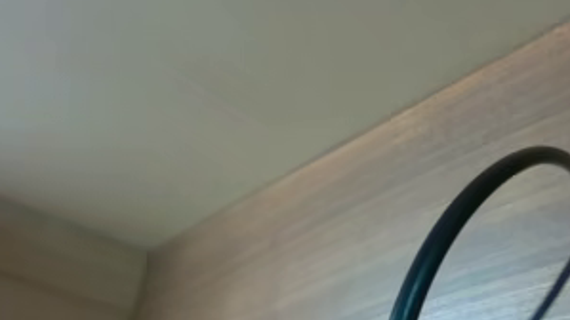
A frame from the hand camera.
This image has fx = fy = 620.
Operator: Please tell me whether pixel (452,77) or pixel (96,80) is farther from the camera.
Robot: pixel (96,80)
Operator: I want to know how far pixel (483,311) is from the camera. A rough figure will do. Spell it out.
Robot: forty-eight centimetres
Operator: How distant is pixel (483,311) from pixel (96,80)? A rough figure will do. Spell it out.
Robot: forty-nine centimetres
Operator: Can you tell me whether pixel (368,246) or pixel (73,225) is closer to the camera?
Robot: pixel (368,246)
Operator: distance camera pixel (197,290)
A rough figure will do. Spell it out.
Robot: ninety-three centimetres
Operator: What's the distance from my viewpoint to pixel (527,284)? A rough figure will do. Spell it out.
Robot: forty-six centimetres
